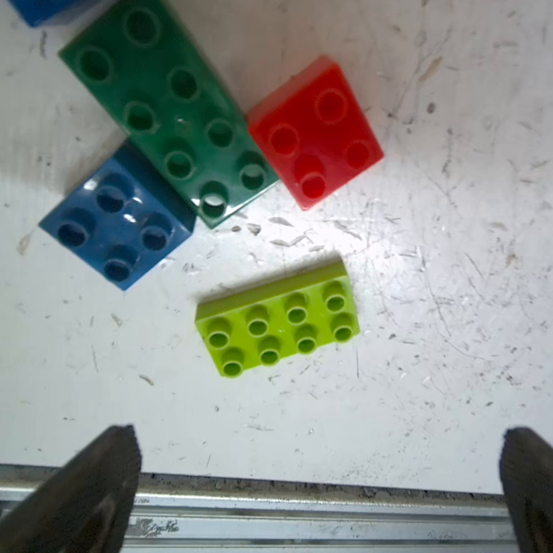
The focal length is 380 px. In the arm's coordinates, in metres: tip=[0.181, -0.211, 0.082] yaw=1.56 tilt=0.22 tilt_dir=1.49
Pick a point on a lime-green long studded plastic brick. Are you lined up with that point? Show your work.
Lime-green long studded plastic brick: at (277, 325)
Spot straight below the gripper: (285, 290)
Offset right in the picture ≈ -0.004 m
Offset up in the picture ≈ -0.016 m
Picture right, in the arm's axes = (cos(yaw), sin(yaw)) = (cos(1.56), sin(1.56)) = (0.011, 1.000)
Picture up, in the arm's axes = (-sin(yaw), cos(yaw)) = (-1.000, 0.011)
Move = offset right · picture right + offset up · picture up = -0.004 · (0.011, 1.000) + (-0.016) · (-1.000, 0.011) = (0.016, -0.004) m
Target = tip + move = (0.181, -0.211) + (0.016, -0.004) = (0.197, -0.215) m
Length of the move = √(0.016² + (-0.004)²) = 0.016 m
Lined up (within 0.02 m)? 0.016 < 0.02, so yes
